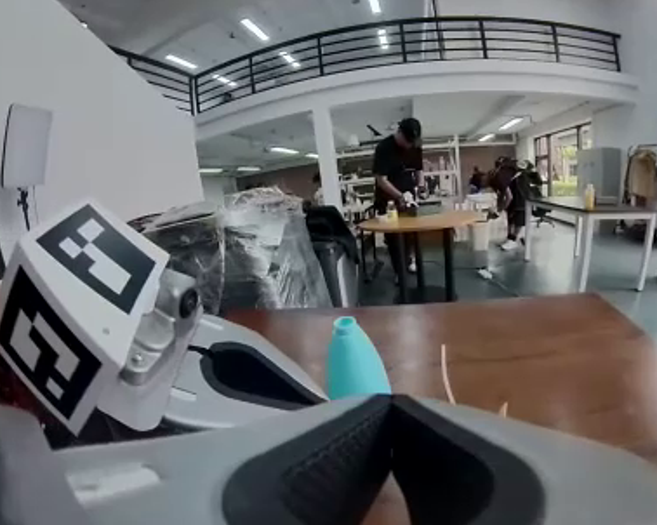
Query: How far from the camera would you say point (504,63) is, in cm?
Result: Point (504,63) sits about 250.3 centimeters away.
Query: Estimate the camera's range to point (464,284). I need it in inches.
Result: 88.3 inches.
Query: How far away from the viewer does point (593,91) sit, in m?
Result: Roughly 2.199 meters.
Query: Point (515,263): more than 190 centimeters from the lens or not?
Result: Yes.
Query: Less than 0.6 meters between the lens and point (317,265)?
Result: No.
